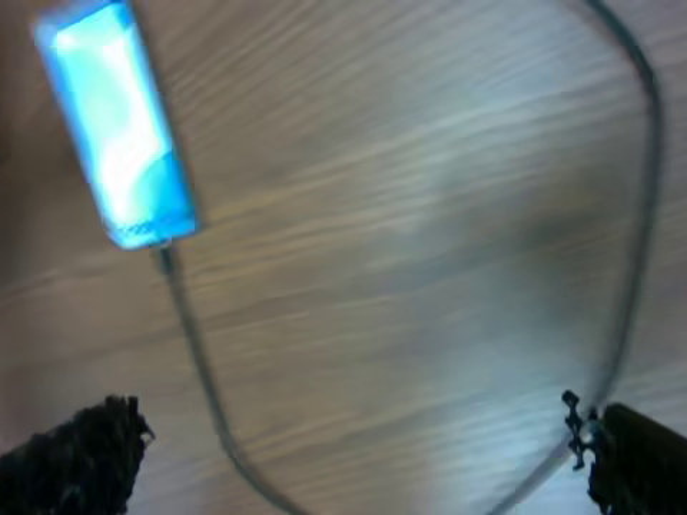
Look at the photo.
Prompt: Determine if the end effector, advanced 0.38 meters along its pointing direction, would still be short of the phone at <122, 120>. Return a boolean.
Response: false

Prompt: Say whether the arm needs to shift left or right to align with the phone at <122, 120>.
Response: My answer: left.

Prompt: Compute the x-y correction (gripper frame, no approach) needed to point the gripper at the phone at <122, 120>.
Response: It's 0.171 meters left and 0.025 meters up in the gripper's frame.

